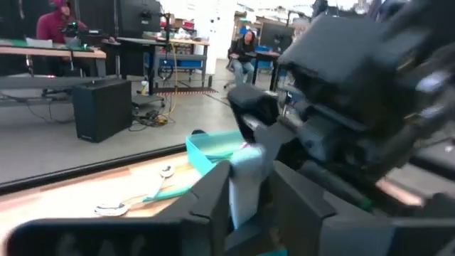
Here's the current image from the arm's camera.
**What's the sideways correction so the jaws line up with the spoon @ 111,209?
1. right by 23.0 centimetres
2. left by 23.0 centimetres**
2.

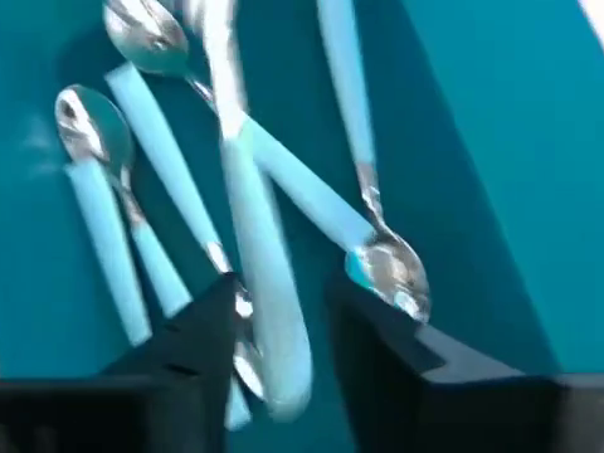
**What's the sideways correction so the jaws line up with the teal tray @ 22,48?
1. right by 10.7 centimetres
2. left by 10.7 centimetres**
2.

